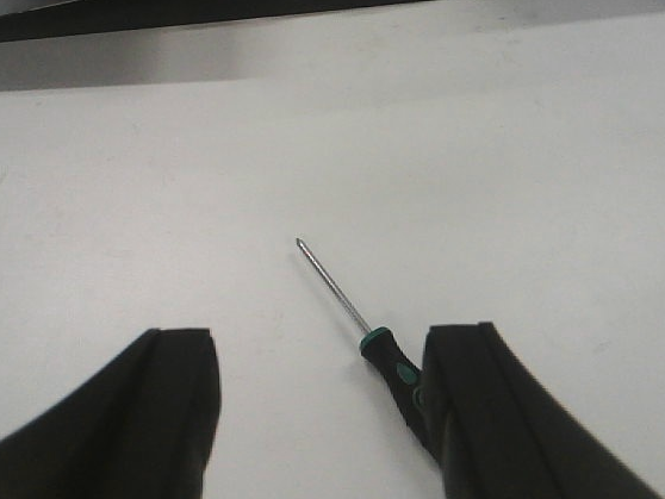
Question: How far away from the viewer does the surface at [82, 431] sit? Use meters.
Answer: 0.078 meters

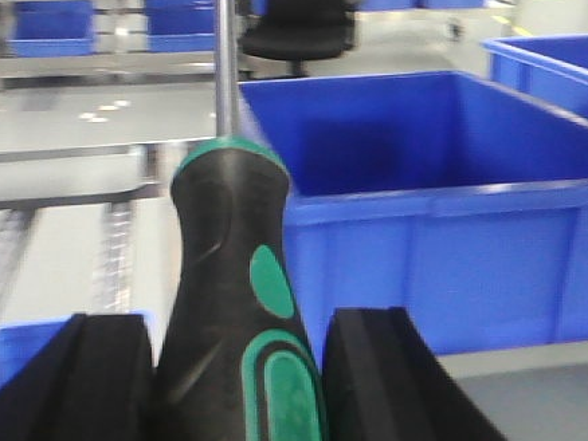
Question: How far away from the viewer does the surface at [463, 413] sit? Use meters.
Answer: 0.090 meters

